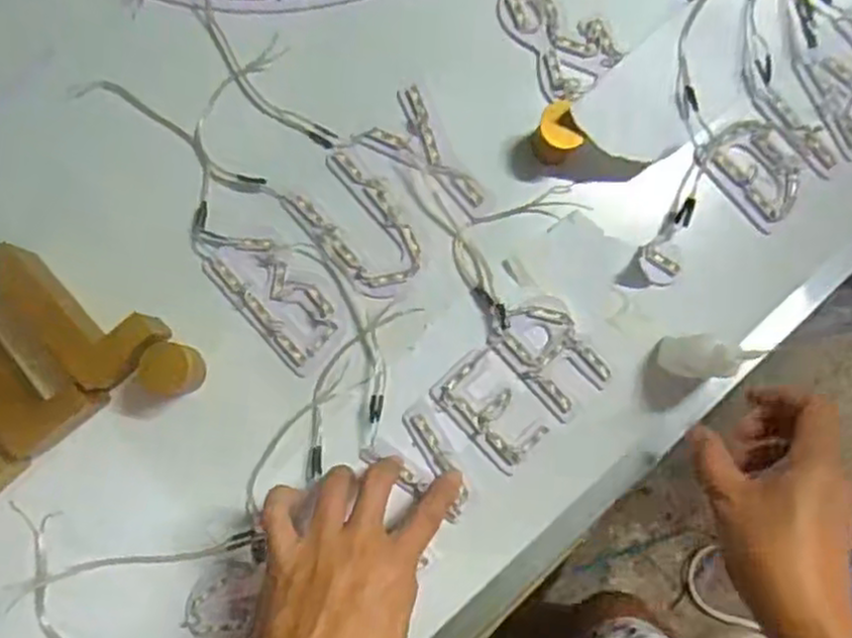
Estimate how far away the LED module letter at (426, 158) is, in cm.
52.8
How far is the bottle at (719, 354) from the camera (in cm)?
49.1
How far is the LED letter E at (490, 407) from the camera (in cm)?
51.5
